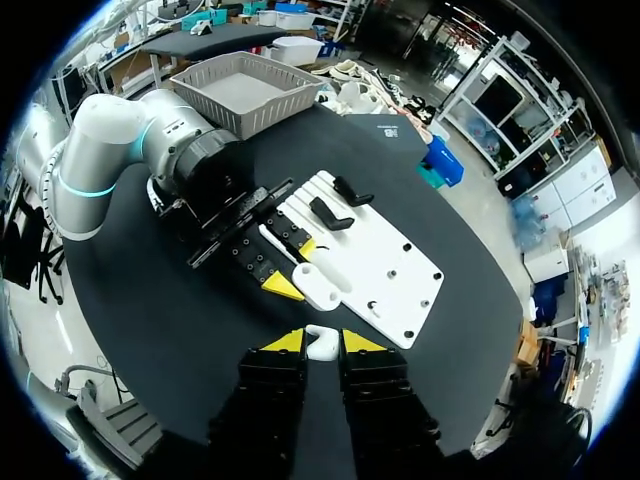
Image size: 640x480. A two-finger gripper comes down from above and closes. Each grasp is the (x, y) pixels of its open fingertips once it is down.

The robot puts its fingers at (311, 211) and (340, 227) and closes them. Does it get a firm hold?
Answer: No

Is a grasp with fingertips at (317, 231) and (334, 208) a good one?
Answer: Yes

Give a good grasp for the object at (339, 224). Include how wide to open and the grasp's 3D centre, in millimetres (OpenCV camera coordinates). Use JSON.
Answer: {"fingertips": [[319, 229], [335, 211]], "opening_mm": 42, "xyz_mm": [5, -47, 316]}

